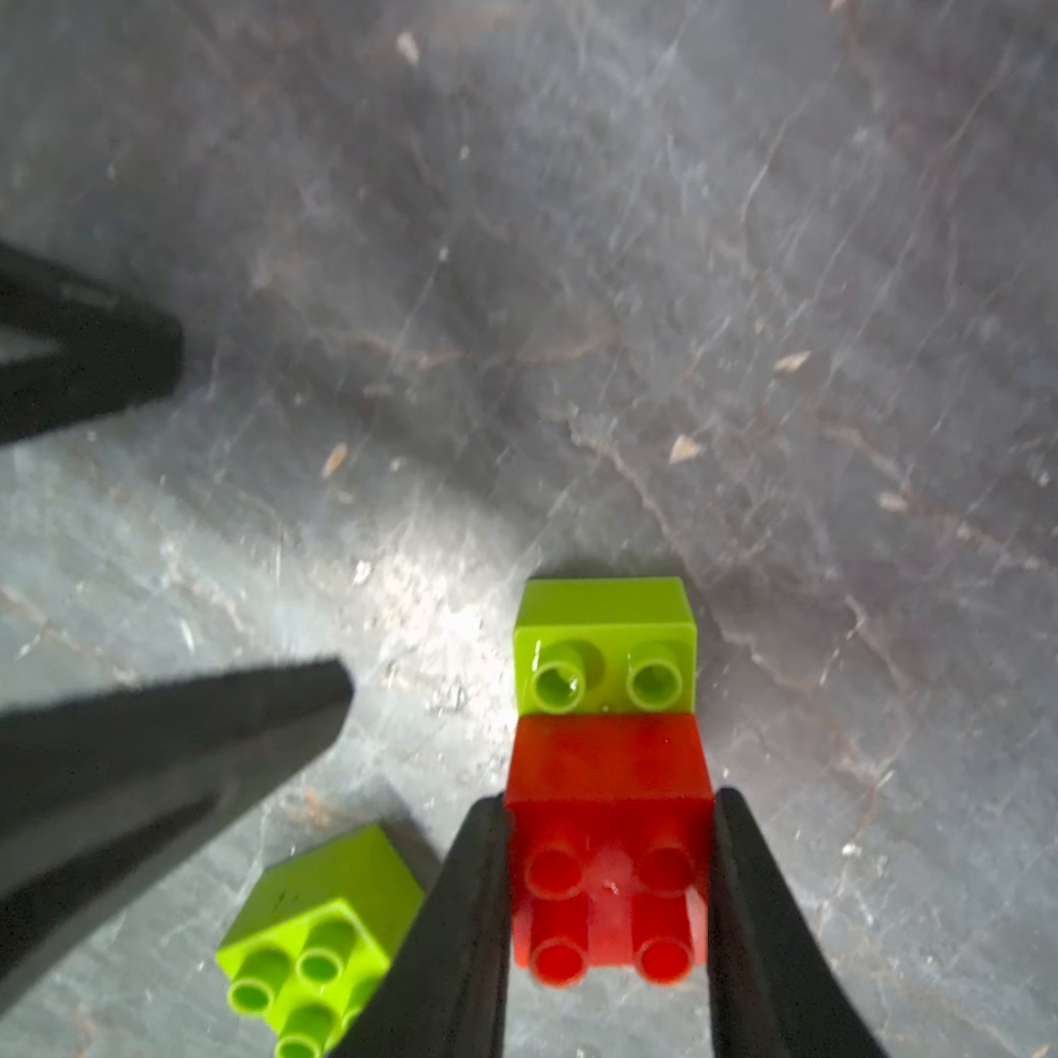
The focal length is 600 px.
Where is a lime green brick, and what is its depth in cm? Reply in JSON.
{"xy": [606, 637], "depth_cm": 10.4}
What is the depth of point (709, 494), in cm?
11.7
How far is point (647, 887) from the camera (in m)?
0.09
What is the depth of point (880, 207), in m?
0.10
